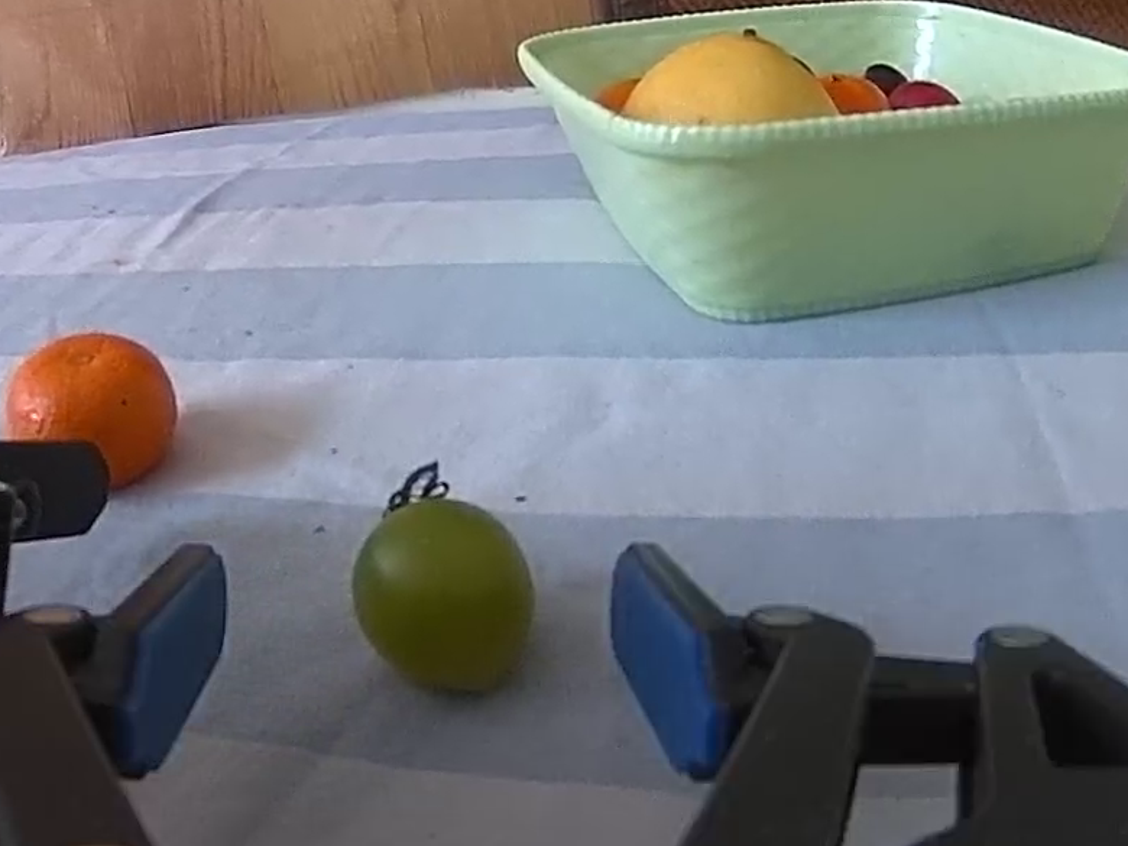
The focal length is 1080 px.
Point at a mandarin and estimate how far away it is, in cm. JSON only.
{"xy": [93, 405], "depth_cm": 22.3}
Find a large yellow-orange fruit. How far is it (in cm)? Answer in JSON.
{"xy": [732, 83], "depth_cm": 25.7}
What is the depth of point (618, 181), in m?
0.271
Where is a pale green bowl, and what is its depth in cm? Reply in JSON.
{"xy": [852, 232], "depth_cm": 24.0}
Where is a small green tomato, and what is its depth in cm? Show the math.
Location: (443, 596)
Endpoints: (372, 529), (521, 660)
Size in pixels = √((521 - 372)² + (660 - 529)²) = 198 px
Physical size ≈ 3.1 cm
Depth = focal length × physical size / size in pixels = 1080 × 3.1 / 198 = 16.9 cm
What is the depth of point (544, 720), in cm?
15.5
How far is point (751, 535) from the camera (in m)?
0.186
